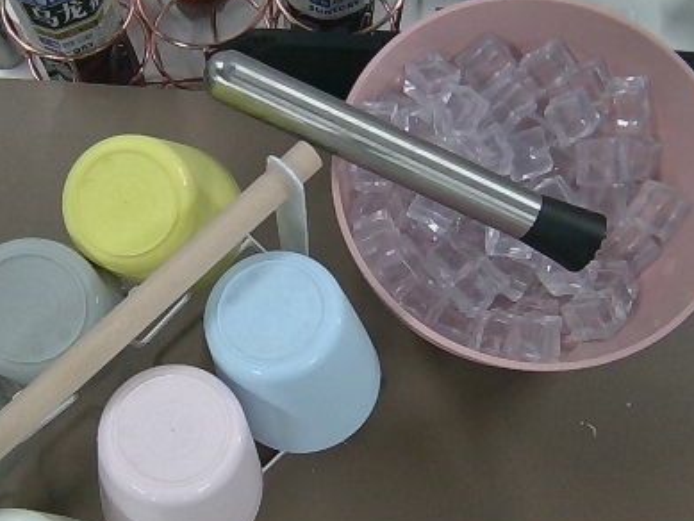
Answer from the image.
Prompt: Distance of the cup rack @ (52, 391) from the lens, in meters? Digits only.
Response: 0.296

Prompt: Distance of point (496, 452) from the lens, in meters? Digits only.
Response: 0.471

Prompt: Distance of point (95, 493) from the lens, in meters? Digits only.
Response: 0.453

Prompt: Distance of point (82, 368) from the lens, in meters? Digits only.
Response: 0.301

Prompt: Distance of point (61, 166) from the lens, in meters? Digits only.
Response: 0.510

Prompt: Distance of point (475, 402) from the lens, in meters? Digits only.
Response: 0.479

